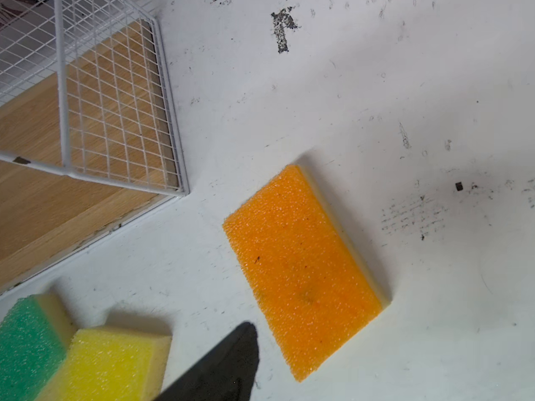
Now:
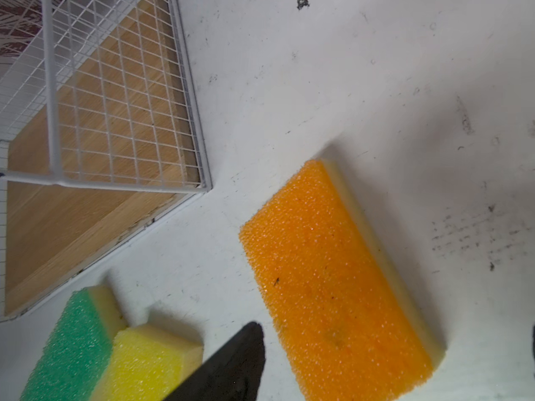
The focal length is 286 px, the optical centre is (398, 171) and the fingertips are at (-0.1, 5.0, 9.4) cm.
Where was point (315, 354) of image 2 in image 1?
[290, 312]
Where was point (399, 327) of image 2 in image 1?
[359, 280]
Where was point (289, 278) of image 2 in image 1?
[268, 255]
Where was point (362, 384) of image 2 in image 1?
[329, 328]
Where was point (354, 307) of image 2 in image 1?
[323, 270]
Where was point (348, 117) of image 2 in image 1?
[319, 135]
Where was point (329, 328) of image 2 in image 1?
[302, 290]
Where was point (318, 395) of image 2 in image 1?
[291, 343]
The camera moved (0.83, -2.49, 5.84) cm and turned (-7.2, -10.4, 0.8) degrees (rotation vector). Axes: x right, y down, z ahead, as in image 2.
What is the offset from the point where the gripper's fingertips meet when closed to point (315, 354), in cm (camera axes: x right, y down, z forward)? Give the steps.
Match in image 1: (290, 312)
Lens distortion: small
Without the rotation = (290, 312) rotated by (7.2, 10.4, -0.8) degrees = (351, 265)
Parallax in y = 265 − 354 = -89 px
Pixels from centre = 265 − 171 = 94 px
Depth = (focal length × move down − pixels from centre × move ahead) ÷ parallax = (286 × (-2.49) − 94 × 5.84) ÷ (-89) = (-712.14 − 548.96) ÷ (-89) = -1261.1 ÷ (-89) = 14.2 cm
Right of the camera ≈ -4.2 cm
Down from the camera ≈ 8.6 cm
From the fingertips = (right, down, depth) − fingertips = (-4.2, 8.6, 14.2) − (-0.1, 5.0, 9.4) = (-4.1, 3.6, 4.8) cm
Between the fingers? no
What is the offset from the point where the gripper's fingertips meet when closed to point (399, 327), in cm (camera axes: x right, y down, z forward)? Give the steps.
Match in image 1: (359, 280)
Lens distortion: small
Without the rotation = (359, 280) rotated by (7.2, 10.4, -0.8) degrees = (413, 240)
Parallax in y = 240 − 327 = -87 px
Pixels from centre = 240 − 171 = 69 px
Depth = (focal length × move down − pixels from centre × move ahead) ÷ parallax = (286 × (-2.49) − 69 × 5.84) ÷ (-87) = (-712.14 − 402.96) ÷ (-87) = -1115.1 ÷ (-87) = 12.8 cm
Right of the camera ≈ 0.1 cm
Down from the camera ≈ 6.5 cm
From the fingertips = (right, down, depth) − fingertips = (0.1, 6.5, 12.8) − (-0.1, 5.0, 9.4) = (0.2, 1.5, 3.4) cm
Between the fingers? no
